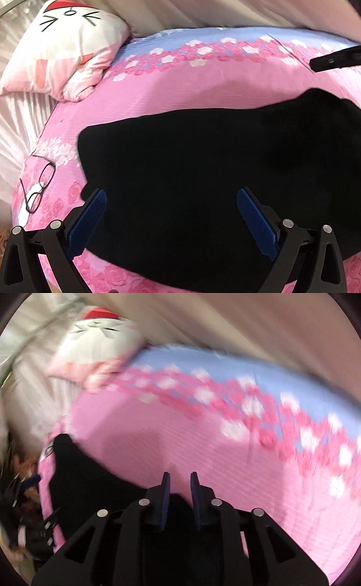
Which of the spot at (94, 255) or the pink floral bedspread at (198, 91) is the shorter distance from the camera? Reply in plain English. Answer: The closer one is the spot at (94, 255).
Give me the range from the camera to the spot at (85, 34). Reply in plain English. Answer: I'd estimate 0.303 meters.
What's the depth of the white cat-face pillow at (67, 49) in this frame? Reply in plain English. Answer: Roughly 0.286 meters from the viewpoint.
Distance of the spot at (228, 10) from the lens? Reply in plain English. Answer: 0.309 meters.
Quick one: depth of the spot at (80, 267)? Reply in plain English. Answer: Its depth is about 0.141 meters.
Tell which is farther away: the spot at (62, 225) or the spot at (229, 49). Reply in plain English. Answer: The spot at (229, 49).
